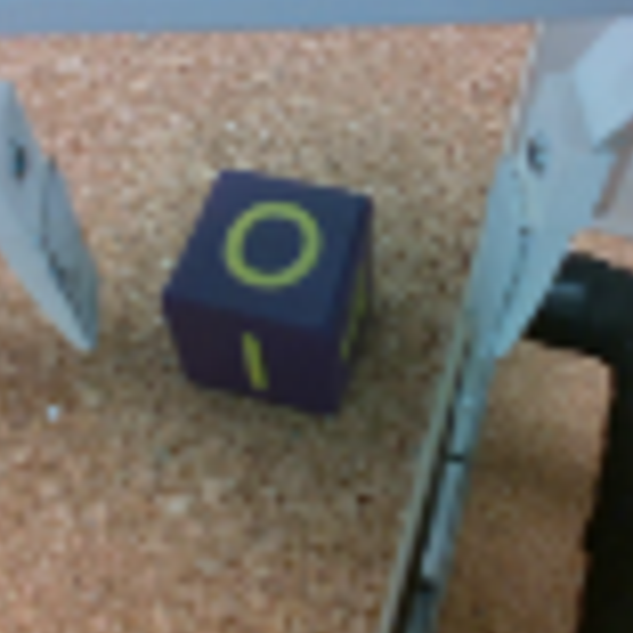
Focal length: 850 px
- Tell me the distance from the viewpoint to the purple block at column 271, row 296.
- 163 millimetres
- Along the viewing direction, how far away is point column 361, row 426?
- 185 millimetres
- Camera-to-point column 401, row 385 range?
- 190 millimetres
- Is the distance from the camera to point column 166, row 482 greater than the distance to point column 417, row 142?
- No
- Which sits in front relative to the camera, point column 182, row 150 or point column 344, row 458?
- Point column 344, row 458
